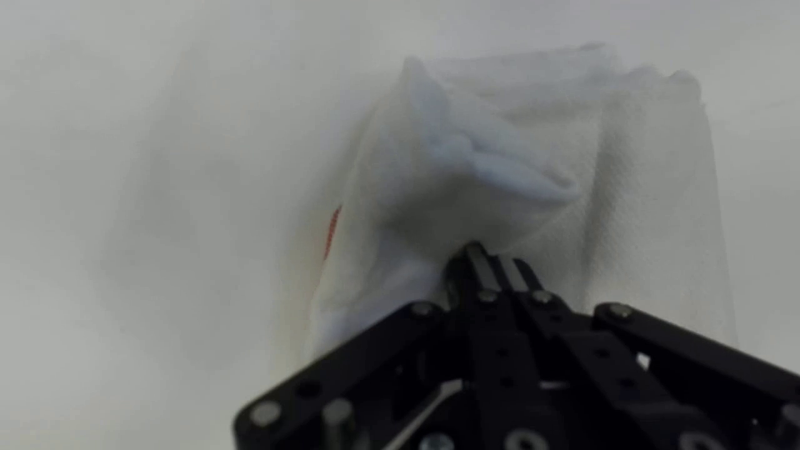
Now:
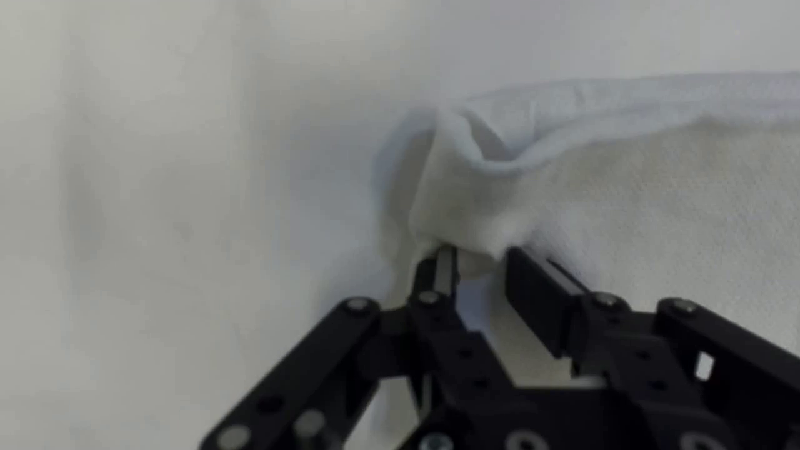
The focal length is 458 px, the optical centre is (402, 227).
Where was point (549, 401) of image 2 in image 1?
on the gripper
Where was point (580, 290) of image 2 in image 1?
on the gripper
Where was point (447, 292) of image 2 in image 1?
on the gripper
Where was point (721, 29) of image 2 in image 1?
out of view
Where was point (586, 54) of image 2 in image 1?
out of view
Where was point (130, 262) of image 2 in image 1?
out of view
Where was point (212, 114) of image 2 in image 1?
out of view
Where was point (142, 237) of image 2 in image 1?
out of view
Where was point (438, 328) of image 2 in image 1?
on the gripper
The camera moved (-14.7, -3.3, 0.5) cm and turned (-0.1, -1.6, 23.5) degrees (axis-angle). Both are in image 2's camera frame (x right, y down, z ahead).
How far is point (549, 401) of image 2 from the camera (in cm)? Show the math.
In image 1: it moves with the camera, so can't triangulate
Depth ≈ 9.2 cm
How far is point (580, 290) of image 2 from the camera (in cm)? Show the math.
In image 1: it moves with the camera, so can't triangulate
Depth ≈ 13.6 cm
